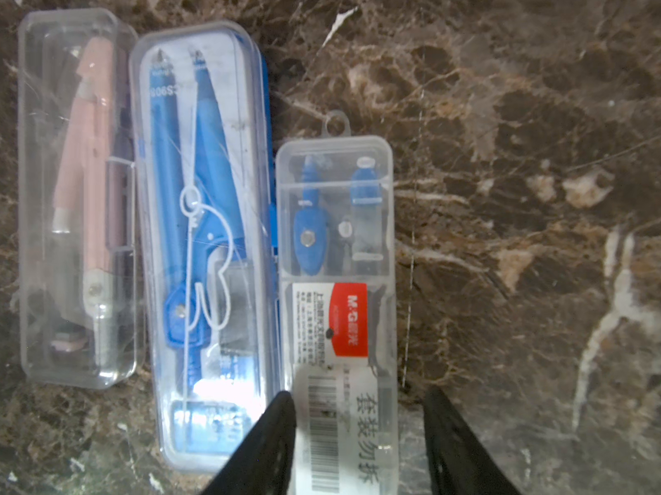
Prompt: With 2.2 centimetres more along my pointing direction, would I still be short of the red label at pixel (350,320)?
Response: no

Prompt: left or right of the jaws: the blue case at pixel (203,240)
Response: left

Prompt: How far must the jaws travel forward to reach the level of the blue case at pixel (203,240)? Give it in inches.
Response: roughly 1.2 inches

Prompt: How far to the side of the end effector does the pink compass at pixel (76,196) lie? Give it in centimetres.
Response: left: 11.8 centimetres

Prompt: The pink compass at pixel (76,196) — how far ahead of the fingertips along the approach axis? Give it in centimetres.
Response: roughly 4.8 centimetres

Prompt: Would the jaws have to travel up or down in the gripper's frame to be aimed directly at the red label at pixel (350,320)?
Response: up

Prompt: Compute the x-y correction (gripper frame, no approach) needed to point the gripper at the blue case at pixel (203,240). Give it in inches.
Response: left: 2.3 inches, up: 1.7 inches

